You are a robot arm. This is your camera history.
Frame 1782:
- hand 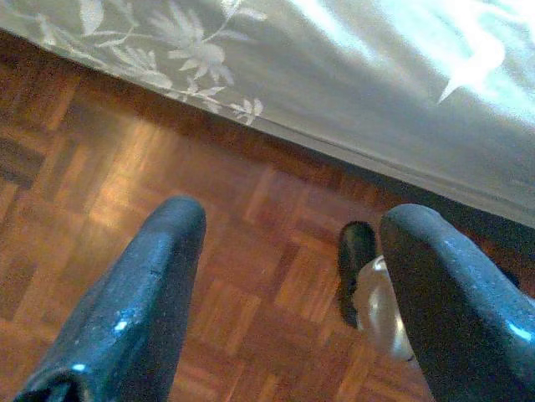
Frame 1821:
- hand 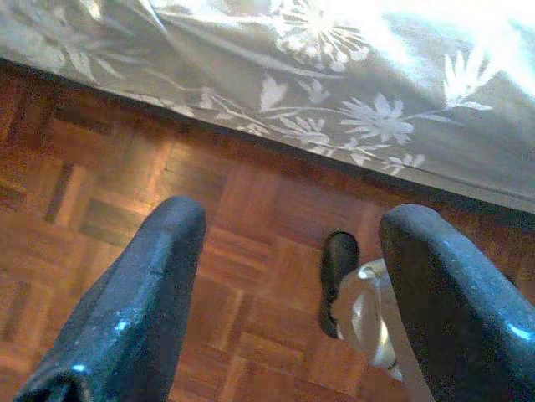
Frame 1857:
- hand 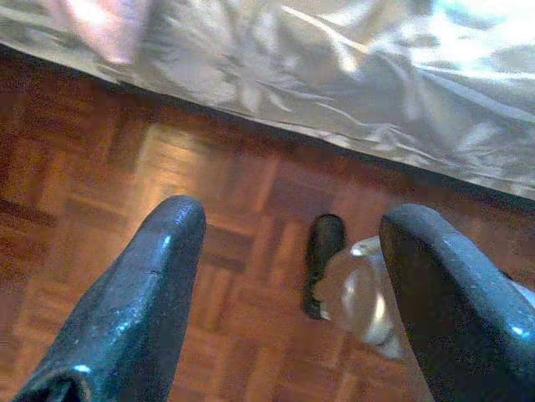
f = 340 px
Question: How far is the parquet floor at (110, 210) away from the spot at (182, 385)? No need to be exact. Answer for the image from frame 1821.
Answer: Roughly 390 mm.

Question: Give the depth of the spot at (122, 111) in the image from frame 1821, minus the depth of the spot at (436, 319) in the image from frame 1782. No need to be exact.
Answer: 605 mm.

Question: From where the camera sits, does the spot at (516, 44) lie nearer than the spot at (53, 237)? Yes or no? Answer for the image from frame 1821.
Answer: Yes.

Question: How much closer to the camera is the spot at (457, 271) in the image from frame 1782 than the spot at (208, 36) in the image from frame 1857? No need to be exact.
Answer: 248 mm.

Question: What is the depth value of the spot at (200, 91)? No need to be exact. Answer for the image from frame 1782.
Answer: Roughly 463 mm.

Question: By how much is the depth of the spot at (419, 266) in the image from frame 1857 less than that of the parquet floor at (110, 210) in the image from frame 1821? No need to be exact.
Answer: 603 mm.

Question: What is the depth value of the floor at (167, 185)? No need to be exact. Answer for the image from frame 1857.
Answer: Roughly 686 mm.

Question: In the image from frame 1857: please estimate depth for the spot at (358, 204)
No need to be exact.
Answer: Roughly 686 mm.

